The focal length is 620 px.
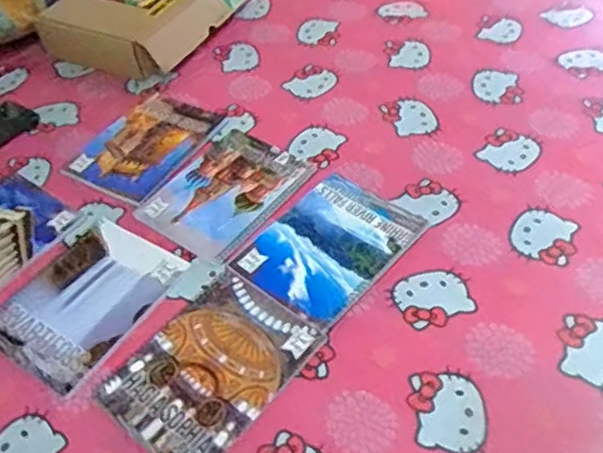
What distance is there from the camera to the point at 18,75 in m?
1.027

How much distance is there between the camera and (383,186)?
2.626 ft

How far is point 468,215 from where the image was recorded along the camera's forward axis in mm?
756

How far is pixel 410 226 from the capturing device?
0.749m

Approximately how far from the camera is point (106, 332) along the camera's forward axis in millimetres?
674

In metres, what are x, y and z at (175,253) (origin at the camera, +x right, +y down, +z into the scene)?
(-0.151, 0.032, 0.750)

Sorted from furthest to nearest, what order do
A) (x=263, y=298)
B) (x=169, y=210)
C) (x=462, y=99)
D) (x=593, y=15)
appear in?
(x=593, y=15) > (x=462, y=99) > (x=169, y=210) > (x=263, y=298)

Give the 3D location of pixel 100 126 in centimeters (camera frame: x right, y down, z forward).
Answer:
(-29.7, -14.8, 92.2)

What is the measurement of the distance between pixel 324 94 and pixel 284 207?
0.247 m

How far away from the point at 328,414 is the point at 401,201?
0.968ft

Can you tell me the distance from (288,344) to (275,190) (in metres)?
0.229

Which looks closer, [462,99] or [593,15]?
[462,99]

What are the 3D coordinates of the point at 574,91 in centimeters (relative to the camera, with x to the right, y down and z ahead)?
(39.6, -19.6, 90.6)

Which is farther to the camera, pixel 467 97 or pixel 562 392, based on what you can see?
pixel 467 97

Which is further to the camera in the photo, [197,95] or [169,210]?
[197,95]

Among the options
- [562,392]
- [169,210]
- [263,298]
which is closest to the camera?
[562,392]

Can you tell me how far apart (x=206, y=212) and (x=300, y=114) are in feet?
0.749

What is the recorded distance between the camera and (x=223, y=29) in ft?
3.417

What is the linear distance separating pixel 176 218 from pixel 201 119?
0.665ft

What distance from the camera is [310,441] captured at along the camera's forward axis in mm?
586

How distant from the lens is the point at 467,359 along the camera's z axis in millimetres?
632

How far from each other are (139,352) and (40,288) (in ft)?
0.528

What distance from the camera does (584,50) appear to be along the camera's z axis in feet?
3.183
